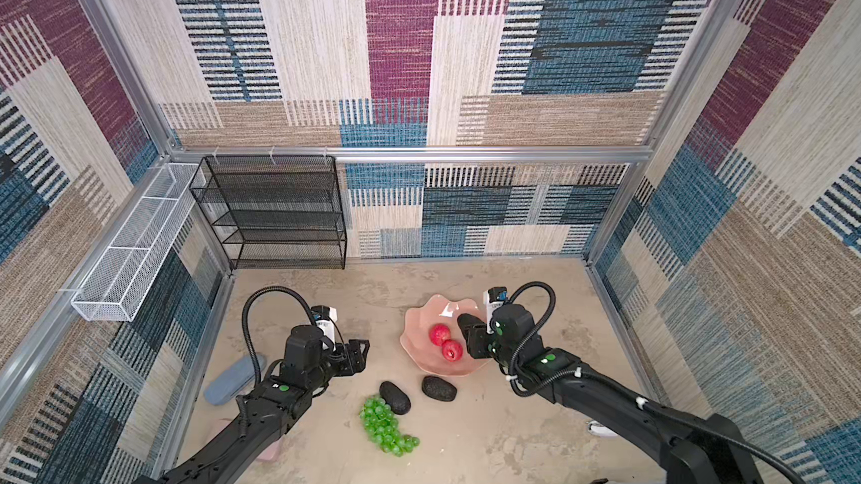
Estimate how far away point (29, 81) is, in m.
0.597
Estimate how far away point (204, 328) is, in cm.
113.7
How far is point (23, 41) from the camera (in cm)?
59.0
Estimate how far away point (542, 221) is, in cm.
117.1
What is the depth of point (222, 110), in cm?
88.5
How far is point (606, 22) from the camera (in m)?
0.764
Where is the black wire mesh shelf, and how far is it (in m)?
(259, 210), 1.117 m
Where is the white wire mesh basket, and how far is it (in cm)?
(113, 286), 72.0 cm
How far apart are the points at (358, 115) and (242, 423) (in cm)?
72.3
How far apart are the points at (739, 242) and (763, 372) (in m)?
0.246
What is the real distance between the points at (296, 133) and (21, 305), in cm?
63.6
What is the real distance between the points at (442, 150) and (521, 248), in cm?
45.8
